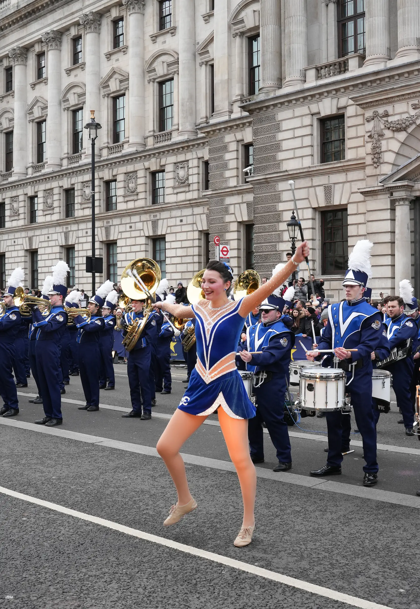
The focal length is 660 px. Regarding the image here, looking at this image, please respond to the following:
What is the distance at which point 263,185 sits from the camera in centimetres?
2725

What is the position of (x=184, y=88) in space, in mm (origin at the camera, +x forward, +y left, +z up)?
(33594, 1308, 10970)

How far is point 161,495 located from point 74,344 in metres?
11.1

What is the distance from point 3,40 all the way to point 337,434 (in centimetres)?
4659

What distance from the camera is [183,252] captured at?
3403cm

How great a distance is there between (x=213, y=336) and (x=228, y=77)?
2749cm

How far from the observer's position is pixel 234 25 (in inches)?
1190

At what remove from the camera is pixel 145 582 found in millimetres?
4219

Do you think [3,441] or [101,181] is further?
[101,181]

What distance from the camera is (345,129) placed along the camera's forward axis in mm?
24234

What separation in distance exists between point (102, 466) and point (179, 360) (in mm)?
12313

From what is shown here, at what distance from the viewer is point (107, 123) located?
3838 cm

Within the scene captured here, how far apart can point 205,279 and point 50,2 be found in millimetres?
42063

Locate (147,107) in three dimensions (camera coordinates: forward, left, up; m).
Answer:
(36.19, 3.41, 10.79)

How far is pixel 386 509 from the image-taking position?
5.80 metres

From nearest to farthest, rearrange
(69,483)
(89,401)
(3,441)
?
(69,483)
(3,441)
(89,401)

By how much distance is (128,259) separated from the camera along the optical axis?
3700cm

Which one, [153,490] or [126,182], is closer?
[153,490]

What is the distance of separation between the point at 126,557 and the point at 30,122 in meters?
44.2

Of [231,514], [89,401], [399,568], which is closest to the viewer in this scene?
[399,568]

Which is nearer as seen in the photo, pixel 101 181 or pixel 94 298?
pixel 94 298

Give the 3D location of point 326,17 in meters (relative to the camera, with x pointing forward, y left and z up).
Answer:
(25.88, -4.54, 11.24)

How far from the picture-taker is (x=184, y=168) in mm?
33969
